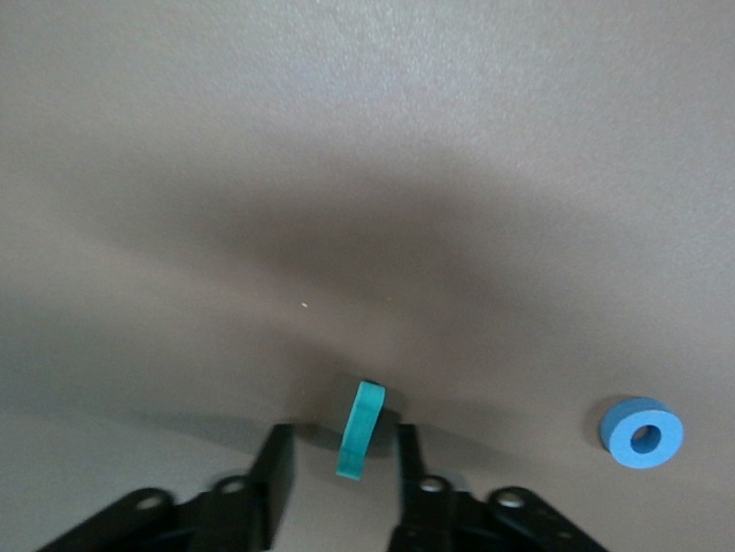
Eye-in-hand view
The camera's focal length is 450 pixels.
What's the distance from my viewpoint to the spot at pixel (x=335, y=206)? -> 0.134 m.
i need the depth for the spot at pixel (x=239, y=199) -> 0.134 m.
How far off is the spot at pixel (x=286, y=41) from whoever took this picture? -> 0.120 m.
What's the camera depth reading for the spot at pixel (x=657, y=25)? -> 0.118 m.
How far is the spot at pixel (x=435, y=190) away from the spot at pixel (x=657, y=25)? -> 0.072 m.
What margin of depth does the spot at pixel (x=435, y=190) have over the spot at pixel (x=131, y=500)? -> 0.025 m.
